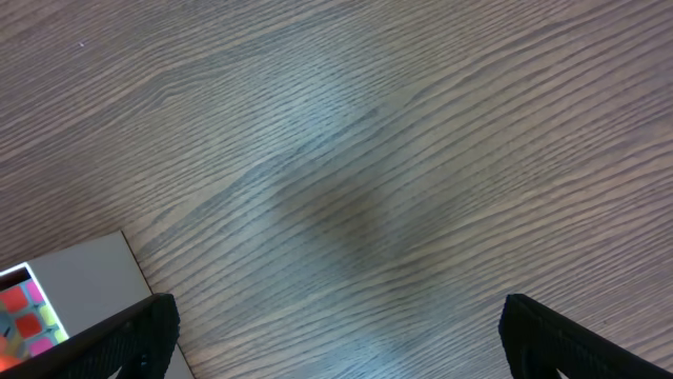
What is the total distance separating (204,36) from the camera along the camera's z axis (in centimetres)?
27.6

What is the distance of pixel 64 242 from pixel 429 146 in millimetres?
317

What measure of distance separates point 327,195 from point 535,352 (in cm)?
21.6

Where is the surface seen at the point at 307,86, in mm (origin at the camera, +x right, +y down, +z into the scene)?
(-21, -83, 280)

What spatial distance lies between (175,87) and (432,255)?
0.26 m

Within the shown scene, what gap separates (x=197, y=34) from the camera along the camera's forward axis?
27.5cm

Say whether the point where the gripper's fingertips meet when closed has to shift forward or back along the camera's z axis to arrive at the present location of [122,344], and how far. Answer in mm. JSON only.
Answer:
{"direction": "back", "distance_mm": 22}

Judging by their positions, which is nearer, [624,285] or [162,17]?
[162,17]

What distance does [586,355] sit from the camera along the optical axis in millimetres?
63

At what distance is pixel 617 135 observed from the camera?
28.8 cm

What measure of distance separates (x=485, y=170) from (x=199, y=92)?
0.25m

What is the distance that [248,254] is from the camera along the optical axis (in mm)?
289

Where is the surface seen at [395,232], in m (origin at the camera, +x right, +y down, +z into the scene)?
(0.053, 0.037, 0.290)

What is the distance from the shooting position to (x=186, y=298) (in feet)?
0.95

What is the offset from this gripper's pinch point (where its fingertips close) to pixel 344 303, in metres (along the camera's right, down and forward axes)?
(0.010, 0.064, 0.198)

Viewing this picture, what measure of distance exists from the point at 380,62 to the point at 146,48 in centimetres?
19.1

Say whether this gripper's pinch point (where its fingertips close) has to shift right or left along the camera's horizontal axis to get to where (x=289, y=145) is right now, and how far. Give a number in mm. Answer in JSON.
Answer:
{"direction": "left", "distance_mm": 36}

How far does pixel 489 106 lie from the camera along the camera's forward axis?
0.932ft

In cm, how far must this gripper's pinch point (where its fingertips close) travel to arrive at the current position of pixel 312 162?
19.8

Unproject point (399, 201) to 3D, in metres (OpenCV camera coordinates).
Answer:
(0.055, 0.011, 0.288)

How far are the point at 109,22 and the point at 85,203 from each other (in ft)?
0.49

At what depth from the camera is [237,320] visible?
292mm

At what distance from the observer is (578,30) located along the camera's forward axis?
28.1cm
